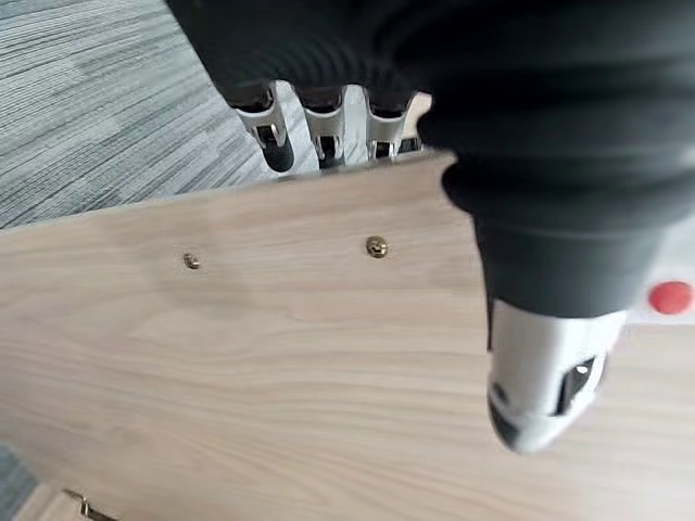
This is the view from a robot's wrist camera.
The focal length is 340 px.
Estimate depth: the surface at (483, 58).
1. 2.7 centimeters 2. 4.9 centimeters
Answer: 2
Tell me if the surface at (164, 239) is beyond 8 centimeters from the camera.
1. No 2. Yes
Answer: 2
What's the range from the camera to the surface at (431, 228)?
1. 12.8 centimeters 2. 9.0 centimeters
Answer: 1
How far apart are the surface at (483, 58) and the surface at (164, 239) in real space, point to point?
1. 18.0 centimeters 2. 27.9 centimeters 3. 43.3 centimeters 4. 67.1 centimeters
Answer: 1
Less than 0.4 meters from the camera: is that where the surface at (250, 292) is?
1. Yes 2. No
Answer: 1
